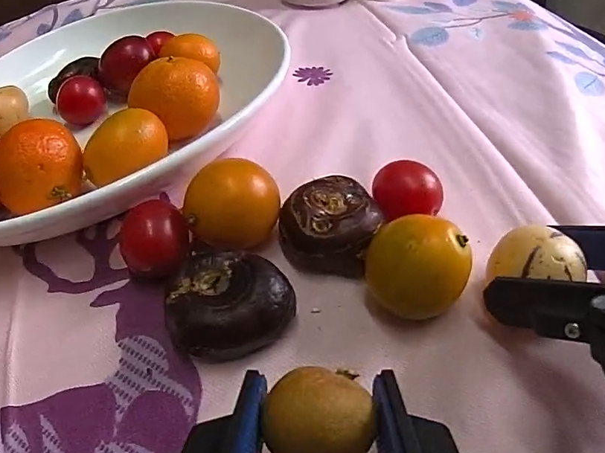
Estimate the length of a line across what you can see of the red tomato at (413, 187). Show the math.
Physical span ≈ 2.9 cm
Endpoints: (372, 193), (440, 184)
Span in pixels = √((440 - 372)² + (193 - 184)²) = 69 px
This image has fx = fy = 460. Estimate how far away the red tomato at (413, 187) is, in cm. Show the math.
Distance = focal length · physical span / span in pixels = 460 · 2.9 / 69 = 19.3 cm
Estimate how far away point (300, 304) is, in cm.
17.2
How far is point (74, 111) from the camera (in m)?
0.226
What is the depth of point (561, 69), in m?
0.286
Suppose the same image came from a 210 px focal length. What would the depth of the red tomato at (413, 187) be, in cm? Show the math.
Distance = focal length · physical span / span in pixels = 210 · 2.9 / 69 = 8.8 cm
